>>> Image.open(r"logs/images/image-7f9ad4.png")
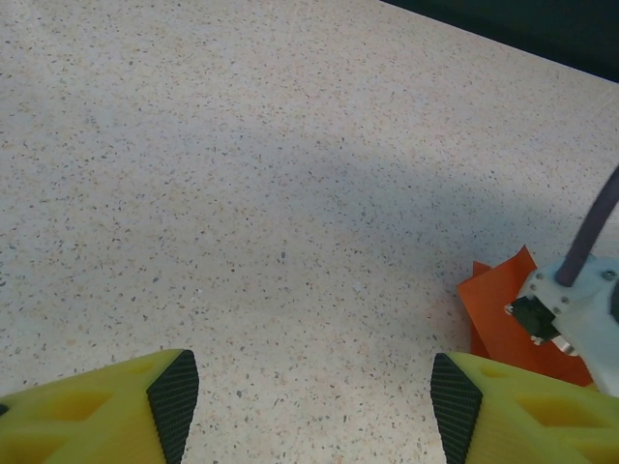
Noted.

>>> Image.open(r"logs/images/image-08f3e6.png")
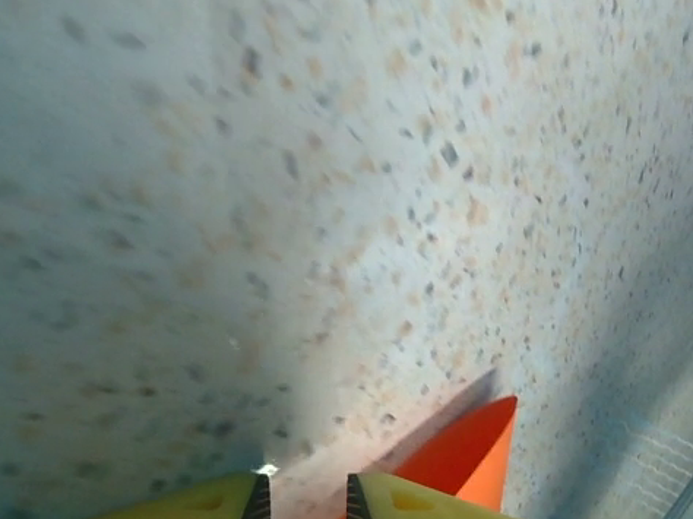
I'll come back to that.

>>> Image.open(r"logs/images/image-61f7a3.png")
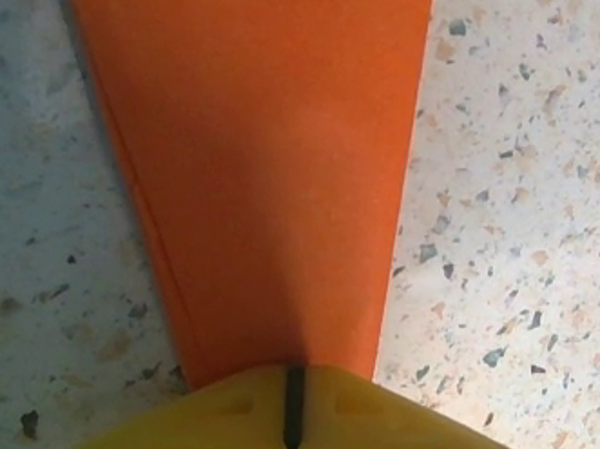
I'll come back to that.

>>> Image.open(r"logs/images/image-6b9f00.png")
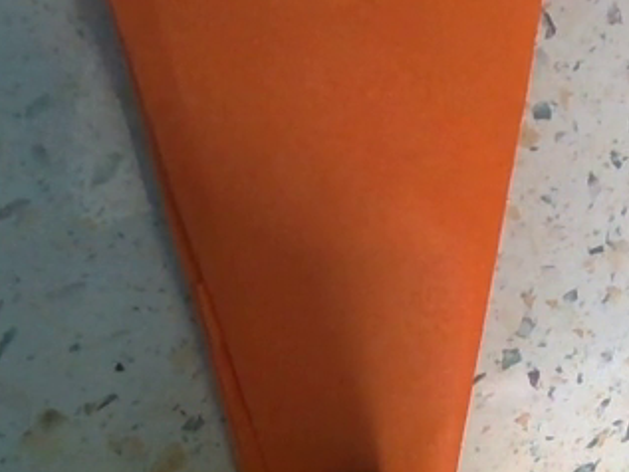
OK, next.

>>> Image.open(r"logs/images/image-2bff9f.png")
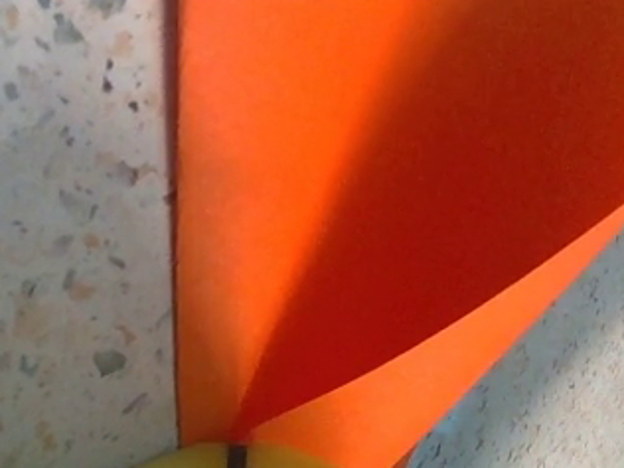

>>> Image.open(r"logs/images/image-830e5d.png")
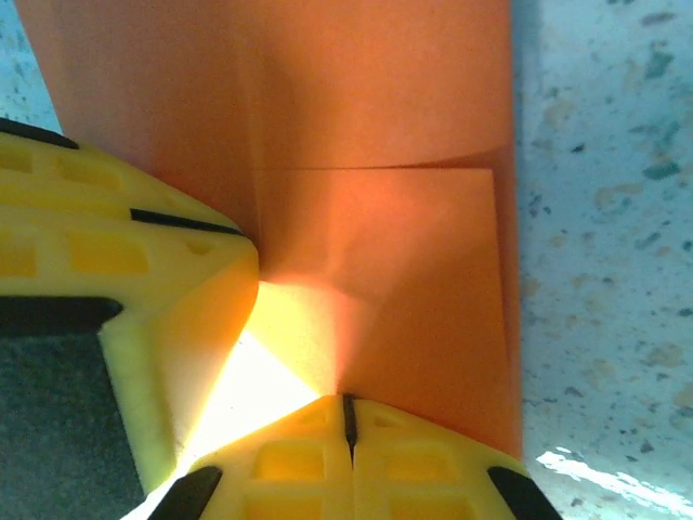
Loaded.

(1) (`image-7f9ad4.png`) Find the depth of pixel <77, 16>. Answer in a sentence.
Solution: In camera coordinates, pixel <77, 16> has a depth of 36.0 centimetres.
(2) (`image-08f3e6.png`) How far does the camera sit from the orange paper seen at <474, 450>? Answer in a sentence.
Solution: The orange paper seen at <474, 450> appears at a camera distance of 13.0 centimetres.
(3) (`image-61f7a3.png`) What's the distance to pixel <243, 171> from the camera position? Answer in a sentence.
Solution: Pixel <243, 171> lies at roughly 8.0 centimetres from the camera.
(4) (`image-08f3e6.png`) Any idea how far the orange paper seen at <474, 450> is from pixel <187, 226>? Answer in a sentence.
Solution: distance from the orange paper seen at <474, 450> to pixel <187, 226> is roughly 9.2 centimetres
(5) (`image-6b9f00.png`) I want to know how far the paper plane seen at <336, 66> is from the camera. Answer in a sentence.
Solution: By my estimate, the paper plane seen at <336, 66> is 7.6 centimetres from the camera.
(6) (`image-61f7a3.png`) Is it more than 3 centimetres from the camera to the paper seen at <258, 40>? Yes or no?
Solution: Yes.
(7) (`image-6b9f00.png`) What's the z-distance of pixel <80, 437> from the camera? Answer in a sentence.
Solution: Pixel <80, 437> lies at roughly 7.7 centimetres from the camera.
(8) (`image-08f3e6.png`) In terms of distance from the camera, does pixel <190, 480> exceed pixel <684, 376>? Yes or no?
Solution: No.
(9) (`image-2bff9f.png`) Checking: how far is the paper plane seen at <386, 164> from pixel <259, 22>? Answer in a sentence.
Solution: The direct distance between the paper plane seen at <386, 164> and pixel <259, 22> works out to 2.7 centimetres.
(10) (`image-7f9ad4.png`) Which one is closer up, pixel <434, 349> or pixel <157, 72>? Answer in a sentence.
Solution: Between pixel <434, 349> and pixel <157, 72>, the one more in the foreground is pixel <434, 349>.
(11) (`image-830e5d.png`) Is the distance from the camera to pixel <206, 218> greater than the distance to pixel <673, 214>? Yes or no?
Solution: Yes.
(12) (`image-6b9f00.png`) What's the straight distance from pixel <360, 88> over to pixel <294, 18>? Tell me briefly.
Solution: Straight-line distance, pixel <360, 88> to pixel <294, 18>: 1.0 centimetres.
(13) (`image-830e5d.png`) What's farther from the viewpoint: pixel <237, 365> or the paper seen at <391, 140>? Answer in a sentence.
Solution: Between pixel <237, 365> and the paper seen at <391, 140>, the one lying at greater depth is pixel <237, 365>.
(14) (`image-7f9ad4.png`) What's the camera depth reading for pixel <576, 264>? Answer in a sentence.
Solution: The z-distance from the camera to pixel <576, 264> is 18.5 centimetres.
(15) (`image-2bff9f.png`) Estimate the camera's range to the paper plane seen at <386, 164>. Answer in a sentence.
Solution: The camera is separated from the paper plane seen at <386, 164> by 9.4 centimetres.
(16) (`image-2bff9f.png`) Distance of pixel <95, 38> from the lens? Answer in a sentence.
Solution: The z-distance from the camera to pixel <95, 38> is 6.2 centimetres.
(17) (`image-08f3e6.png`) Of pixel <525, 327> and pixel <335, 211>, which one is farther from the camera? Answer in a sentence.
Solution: Between pixel <335, 211> and pixel <525, 327>, the more distant from the lens is pixel <525, 327>.
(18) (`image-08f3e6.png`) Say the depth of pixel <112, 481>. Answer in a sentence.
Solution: The image puts pixel <112, 481> at a depth of 7.0 centimetres.
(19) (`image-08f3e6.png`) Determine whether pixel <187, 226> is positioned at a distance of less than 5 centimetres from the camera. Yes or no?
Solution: No.
